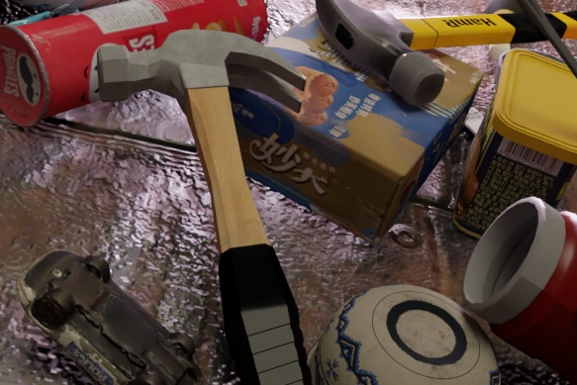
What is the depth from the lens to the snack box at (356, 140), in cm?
72.7
